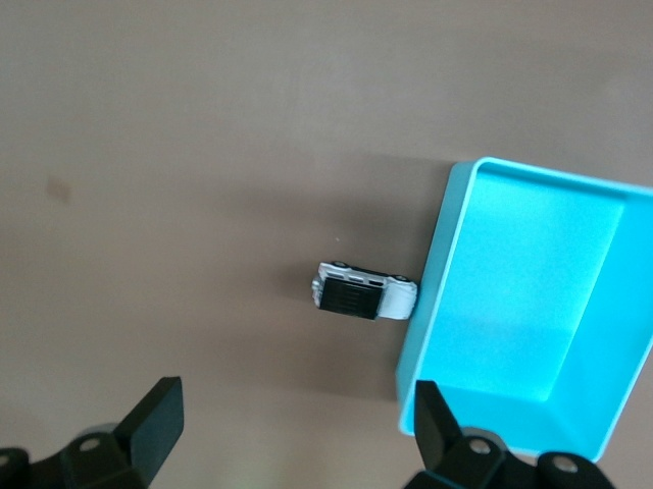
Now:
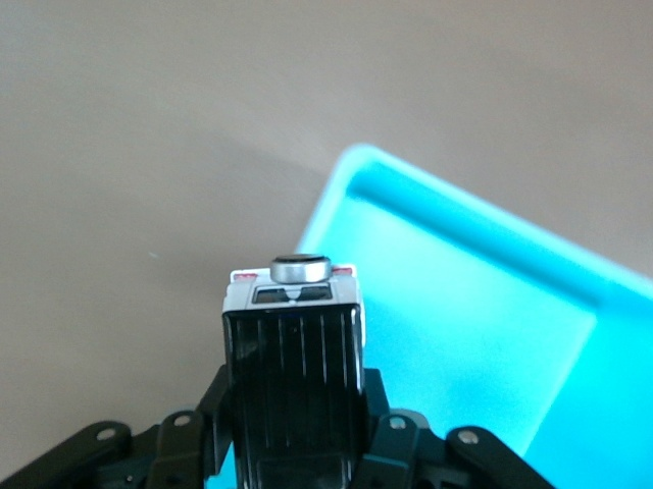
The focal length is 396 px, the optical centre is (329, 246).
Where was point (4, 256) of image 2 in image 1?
[244, 268]
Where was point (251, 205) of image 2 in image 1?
[389, 194]
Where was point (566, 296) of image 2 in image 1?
[604, 195]
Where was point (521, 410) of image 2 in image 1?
[585, 271]
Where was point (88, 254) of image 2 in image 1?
[294, 252]
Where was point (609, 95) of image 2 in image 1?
[616, 49]
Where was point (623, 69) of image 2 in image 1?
[625, 27]
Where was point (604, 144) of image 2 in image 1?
[617, 85]
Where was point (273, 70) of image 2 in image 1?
[382, 102]
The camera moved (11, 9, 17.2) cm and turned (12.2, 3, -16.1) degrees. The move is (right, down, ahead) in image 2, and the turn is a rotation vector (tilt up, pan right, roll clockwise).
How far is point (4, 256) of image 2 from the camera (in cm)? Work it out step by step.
In image 1: (244, 268)
Lens distortion: small
Corrected for the turn = (244, 268) rotated by (-12.2, -3, 16.1) degrees = (204, 326)
Shift in x = 204 - 4 = 200 px
Pixels from centre = 204 - 329 = -125 px
Depth = (focal length * move right - pixels from centre * move ahead) / shift = (396 * 11 - (-125) * 17.2) / 200 = (4356 - (-2150)) / 200 = 6506 / 200 = 32.5 cm
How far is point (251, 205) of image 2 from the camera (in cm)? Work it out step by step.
In image 1: (389, 194)
Lens distortion: small
Corrected for the turn = (389, 194) rotated by (-12.2, -3, 16.1) degrees = (368, 293)
Shift in x = 368 - 251 = 117 px
Pixels from centre = 368 - 329 = 39 px
Depth = (focal length * move right - pixels from centre * move ahead) / shift = (396 * 11 - 39 * 17.2) / 117 = (4356 - 670.8) / 117 = 3685.2 / 117 = 31.5 cm
